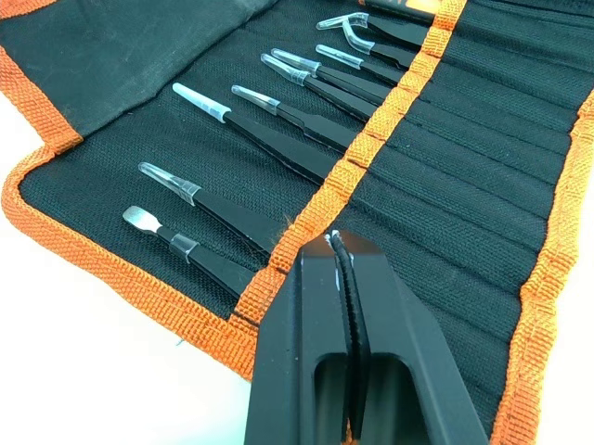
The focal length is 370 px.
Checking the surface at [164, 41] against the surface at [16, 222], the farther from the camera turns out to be the surface at [164, 41].
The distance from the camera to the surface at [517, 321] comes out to 9.6 cm.
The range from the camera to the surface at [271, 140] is 12.6 cm.
